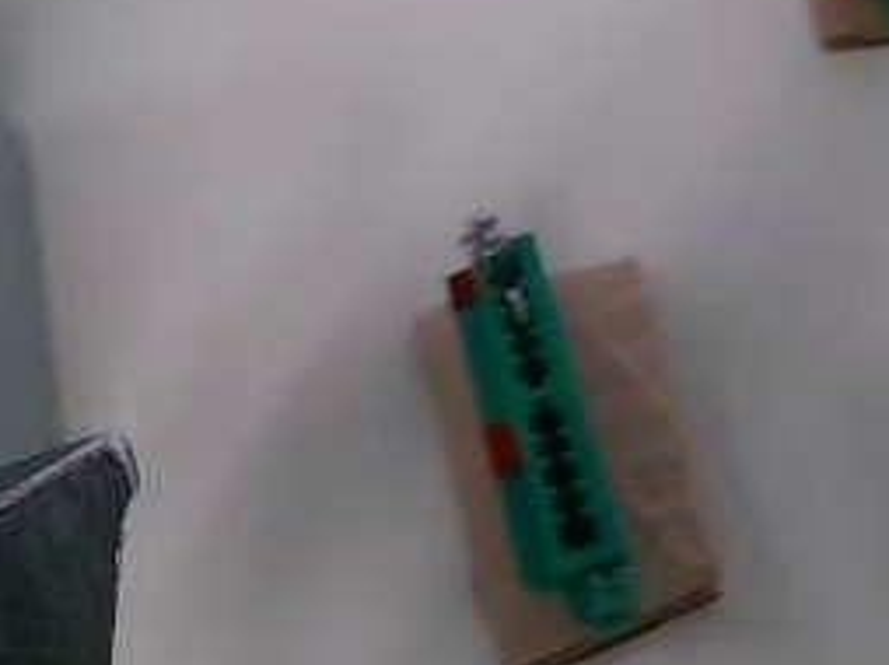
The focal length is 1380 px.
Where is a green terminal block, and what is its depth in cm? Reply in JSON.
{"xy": [561, 512], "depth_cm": 14.6}
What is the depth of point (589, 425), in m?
0.149
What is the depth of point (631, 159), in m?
0.179
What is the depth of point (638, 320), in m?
0.162
